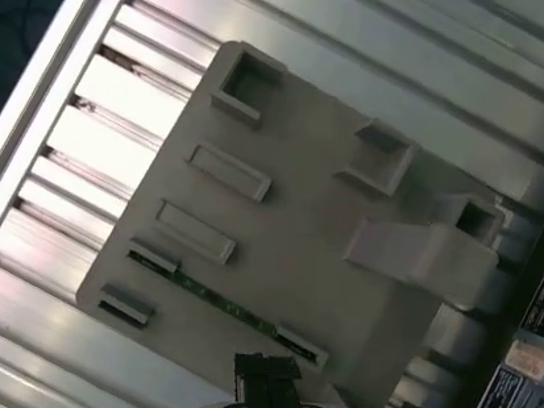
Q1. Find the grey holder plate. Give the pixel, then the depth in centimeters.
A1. (314, 208), 35.3 cm

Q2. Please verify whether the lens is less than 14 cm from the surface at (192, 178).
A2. No.

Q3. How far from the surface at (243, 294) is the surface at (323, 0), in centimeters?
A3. 20.9 cm.

